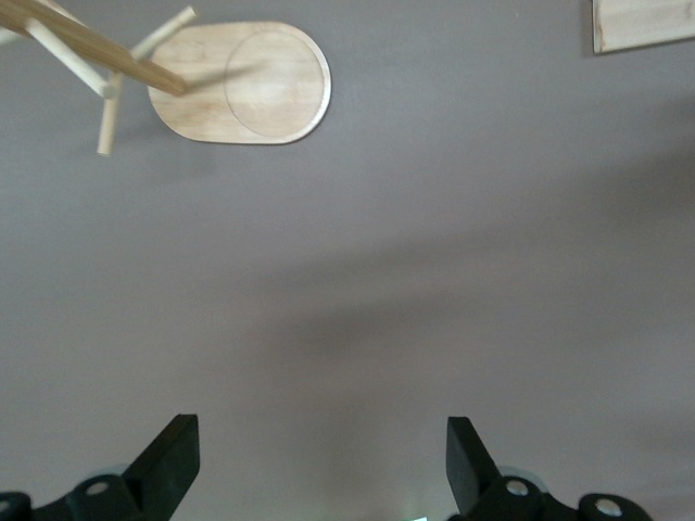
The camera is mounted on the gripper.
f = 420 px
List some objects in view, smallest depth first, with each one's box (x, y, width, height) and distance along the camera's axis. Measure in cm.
1. wooden board: [150, 22, 181, 122], 50.1 cm
2. wooden mug tree: [0, 0, 331, 155], 50.1 cm

